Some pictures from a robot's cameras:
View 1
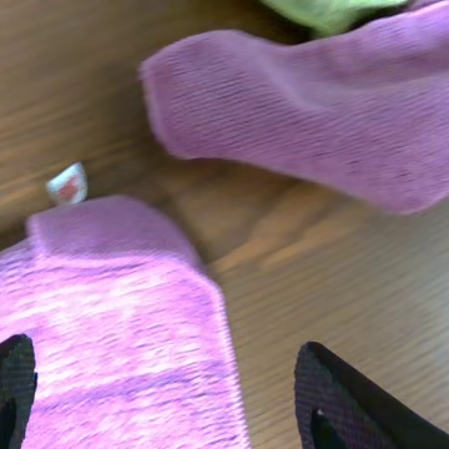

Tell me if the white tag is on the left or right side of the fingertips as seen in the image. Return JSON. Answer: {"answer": "left"}
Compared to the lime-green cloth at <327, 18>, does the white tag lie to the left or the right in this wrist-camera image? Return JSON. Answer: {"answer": "left"}
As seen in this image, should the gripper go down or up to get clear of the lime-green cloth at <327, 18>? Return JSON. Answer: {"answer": "down"}
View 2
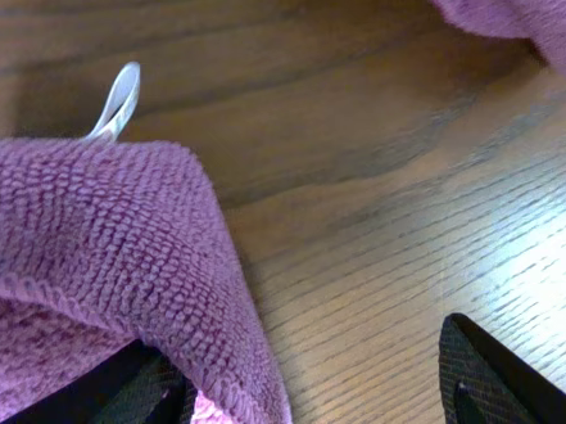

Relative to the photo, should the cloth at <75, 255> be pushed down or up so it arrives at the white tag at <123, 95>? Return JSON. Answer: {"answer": "up"}
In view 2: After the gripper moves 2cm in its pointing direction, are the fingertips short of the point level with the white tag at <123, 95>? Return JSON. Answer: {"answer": true}
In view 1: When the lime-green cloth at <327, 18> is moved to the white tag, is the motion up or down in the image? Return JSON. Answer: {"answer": "down"}
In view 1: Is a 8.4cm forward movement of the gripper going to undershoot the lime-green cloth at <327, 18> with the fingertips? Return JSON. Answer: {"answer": true}
